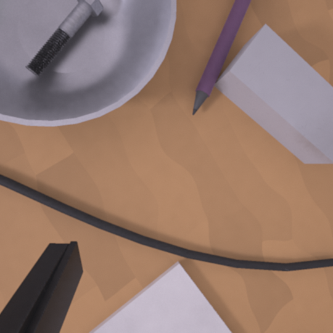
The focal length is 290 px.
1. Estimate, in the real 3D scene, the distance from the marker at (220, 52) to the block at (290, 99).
Approx. 6.2 cm.
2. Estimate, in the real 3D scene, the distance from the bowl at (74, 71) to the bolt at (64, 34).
Approx. 2.4 cm.
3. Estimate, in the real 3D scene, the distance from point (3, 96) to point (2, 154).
Approx. 4.3 cm.
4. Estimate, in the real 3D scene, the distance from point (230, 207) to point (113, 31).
Approx. 15.6 cm.
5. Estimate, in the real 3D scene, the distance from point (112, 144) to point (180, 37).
Approx. 9.7 cm.
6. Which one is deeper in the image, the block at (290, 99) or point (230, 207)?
Point (230, 207).
